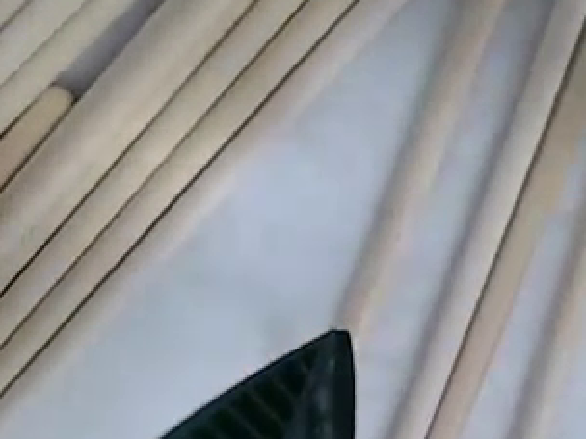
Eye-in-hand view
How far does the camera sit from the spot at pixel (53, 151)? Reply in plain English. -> The distance from the camera to the spot at pixel (53, 151) is 15.8 cm.
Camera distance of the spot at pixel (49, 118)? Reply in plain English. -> The depth of the spot at pixel (49, 118) is 15.7 cm.
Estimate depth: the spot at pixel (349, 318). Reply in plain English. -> Relative to the camera, the spot at pixel (349, 318) sits at a depth of 16.7 cm.
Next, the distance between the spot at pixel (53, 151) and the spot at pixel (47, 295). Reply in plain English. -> distance from the spot at pixel (53, 151) to the spot at pixel (47, 295) is roughly 2.7 cm
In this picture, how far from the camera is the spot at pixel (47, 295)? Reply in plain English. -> From the viewpoint of this photo, the spot at pixel (47, 295) is 16.5 cm away.
